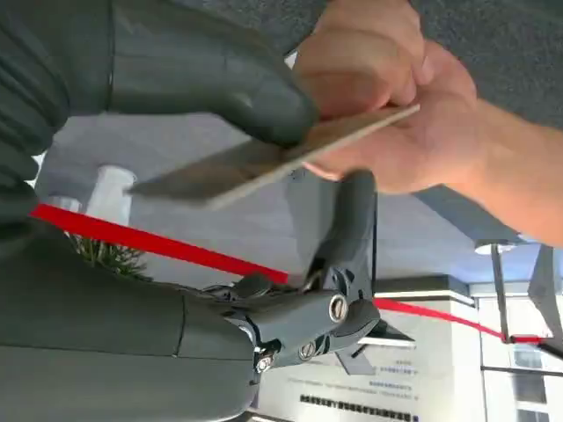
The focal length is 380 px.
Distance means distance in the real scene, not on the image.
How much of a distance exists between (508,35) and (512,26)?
3.9 centimetres

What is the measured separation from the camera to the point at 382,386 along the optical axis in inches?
166.57

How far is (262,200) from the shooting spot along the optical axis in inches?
118.61

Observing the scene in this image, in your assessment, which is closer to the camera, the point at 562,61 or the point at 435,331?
the point at 562,61

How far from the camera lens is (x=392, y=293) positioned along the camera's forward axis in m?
4.698

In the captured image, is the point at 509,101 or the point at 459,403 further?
the point at 459,403

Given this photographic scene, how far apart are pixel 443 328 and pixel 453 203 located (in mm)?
2082

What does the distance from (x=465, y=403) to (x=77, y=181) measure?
429.9cm

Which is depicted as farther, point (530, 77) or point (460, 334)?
point (460, 334)

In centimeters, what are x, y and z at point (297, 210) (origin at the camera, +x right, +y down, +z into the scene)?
(5.3, -0.1, 122.1)

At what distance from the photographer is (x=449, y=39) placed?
1327 mm

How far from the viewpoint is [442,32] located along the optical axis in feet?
4.260

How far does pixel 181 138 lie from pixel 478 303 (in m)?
4.196

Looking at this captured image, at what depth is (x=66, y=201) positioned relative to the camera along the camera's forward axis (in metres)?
3.227

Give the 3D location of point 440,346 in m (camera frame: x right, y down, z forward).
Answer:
(1.742, 1.492, 4.085)

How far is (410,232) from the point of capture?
10.793 ft

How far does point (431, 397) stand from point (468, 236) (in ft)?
6.255

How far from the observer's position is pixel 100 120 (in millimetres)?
2157

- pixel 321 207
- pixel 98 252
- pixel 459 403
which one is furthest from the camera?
pixel 459 403

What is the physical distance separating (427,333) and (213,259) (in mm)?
3758

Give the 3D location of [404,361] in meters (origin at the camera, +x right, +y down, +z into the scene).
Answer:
(1.380, 1.697, 4.202)

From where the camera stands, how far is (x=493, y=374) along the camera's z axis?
4249 mm

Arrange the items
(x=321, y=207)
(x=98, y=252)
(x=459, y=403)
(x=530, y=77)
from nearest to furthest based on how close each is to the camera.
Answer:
(x=321, y=207), (x=530, y=77), (x=98, y=252), (x=459, y=403)
